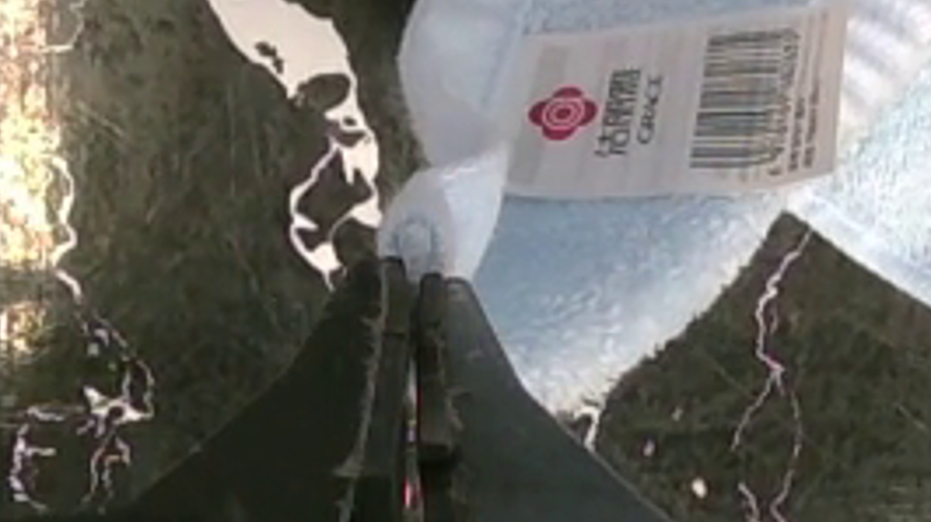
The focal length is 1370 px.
[INFO] the white label span (cm): 5
[INFO] the white label depth from viewpoint (cm): 22
